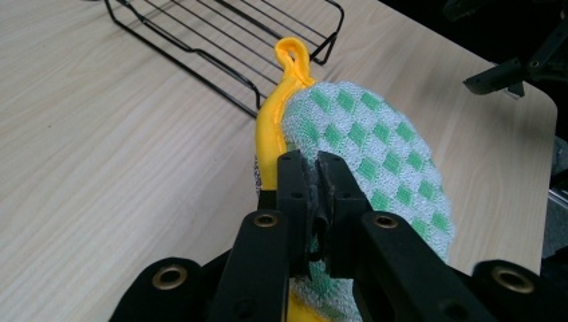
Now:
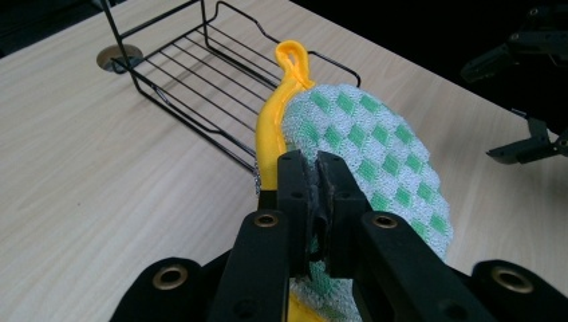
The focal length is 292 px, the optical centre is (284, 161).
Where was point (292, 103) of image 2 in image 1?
moved
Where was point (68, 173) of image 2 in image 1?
[38, 96]
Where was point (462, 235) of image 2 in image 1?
[438, 168]
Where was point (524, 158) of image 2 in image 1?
[498, 84]
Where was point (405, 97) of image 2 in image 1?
[388, 42]
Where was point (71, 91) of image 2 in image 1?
[38, 16]
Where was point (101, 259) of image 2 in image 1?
[75, 177]
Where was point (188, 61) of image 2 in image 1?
out of view
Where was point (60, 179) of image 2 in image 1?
[29, 101]
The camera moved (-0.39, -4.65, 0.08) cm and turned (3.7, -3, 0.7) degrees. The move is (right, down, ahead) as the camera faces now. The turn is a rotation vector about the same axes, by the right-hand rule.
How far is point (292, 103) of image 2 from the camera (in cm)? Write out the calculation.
Same point in image 1: it moved, so can't triangulate
Estimated depth ≈ 13.0 cm
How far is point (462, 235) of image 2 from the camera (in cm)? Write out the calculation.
Same point in image 1: (438, 168)
Lens distortion: small
Corrected for the turn = (438, 168) rotated by (-3.7, 3, -0.7) degrees = (459, 185)
Shift in y = 185 − 235 = -50 px
Pixels from centre = 185 − 161 = 24 px
Depth = (focal length × move down − pixels from centre × move ahead) ÷ shift = (292 × (-4.65) − 24 × 0.08) ÷ (-50) = (-1357.8 − 1.92) ÷ (-50) = -1359.72 ÷ (-50) = 27.2 cm
